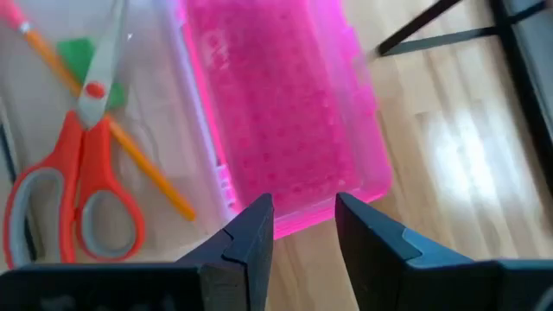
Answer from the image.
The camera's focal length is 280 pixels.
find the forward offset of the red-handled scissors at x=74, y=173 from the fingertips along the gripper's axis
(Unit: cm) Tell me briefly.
Still 5.3 cm.
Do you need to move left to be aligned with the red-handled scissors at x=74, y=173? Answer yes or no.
yes
